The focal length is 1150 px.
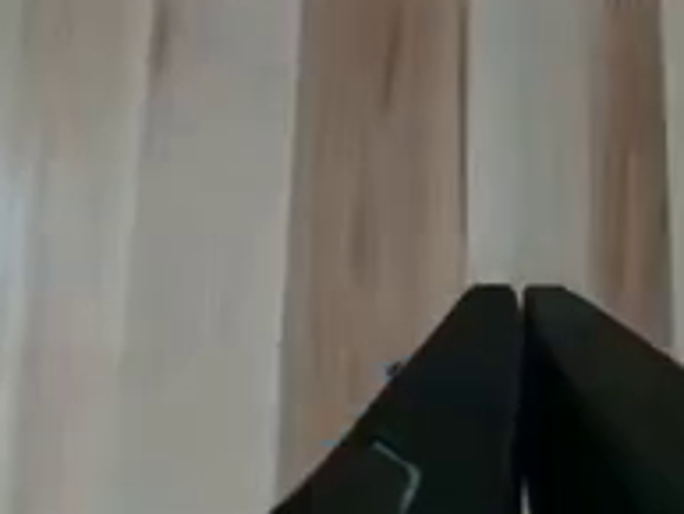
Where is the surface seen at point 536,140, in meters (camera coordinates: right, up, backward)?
(0.043, 0.026, -0.248)

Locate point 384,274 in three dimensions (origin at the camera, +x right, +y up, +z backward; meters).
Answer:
(0.010, -0.003, -0.257)

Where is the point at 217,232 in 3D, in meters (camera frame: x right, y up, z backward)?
(-0.029, 0.006, -0.279)

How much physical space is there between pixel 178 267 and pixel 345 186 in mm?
47

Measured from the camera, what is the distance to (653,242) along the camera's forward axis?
0.763ft

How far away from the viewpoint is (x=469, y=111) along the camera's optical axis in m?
0.26

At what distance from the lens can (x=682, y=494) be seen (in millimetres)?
66

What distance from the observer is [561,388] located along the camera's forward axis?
84 millimetres

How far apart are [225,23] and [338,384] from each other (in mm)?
98

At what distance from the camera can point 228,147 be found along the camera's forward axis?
0.28m

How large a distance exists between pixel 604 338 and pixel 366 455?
2.9 centimetres

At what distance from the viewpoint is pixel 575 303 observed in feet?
0.32

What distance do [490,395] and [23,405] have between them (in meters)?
0.23

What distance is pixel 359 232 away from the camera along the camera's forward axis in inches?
10.31

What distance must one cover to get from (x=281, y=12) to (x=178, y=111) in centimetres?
3.6

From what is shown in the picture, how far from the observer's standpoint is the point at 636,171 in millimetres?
237

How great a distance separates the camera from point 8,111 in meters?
0.32
